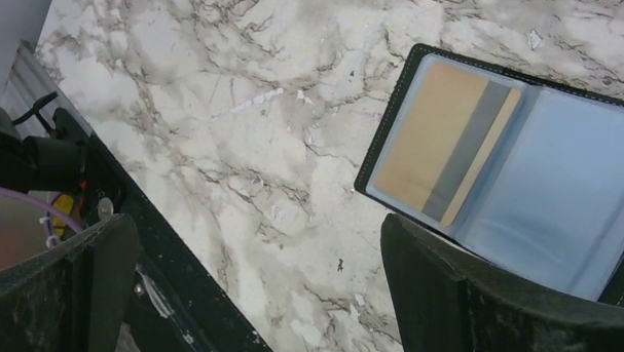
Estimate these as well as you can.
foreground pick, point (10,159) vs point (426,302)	point (426,302)
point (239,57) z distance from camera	0.385 metres
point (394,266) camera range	0.137 metres
